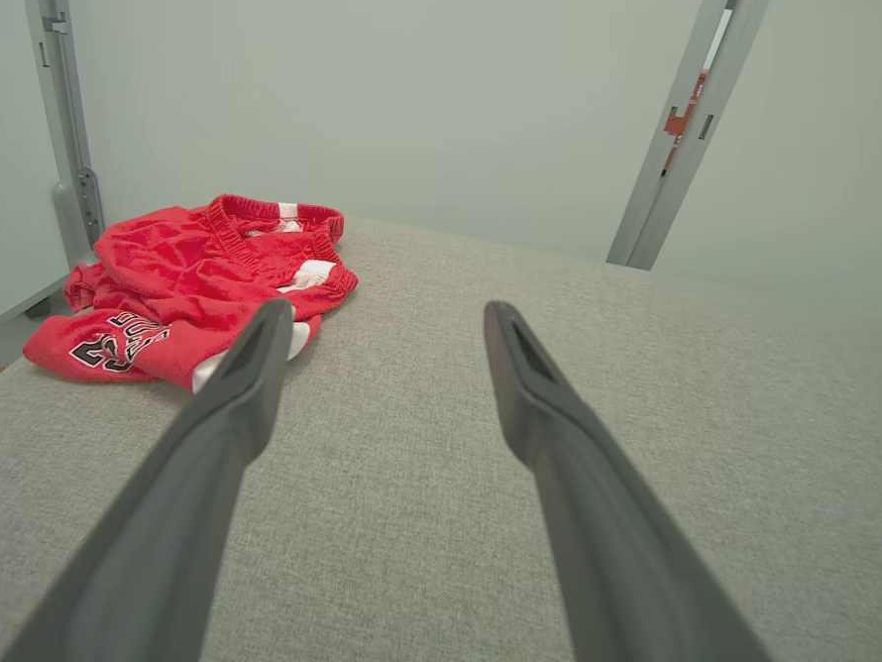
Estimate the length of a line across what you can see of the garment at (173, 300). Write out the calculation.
True size ≈ 19.5 cm
Endpoints: (36, 332), (340, 262)
Apparent size = √((340 - 36)² + (332 - 262)²) = 312 px
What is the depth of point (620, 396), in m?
0.299
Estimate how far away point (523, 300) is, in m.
0.390
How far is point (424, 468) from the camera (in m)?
0.242
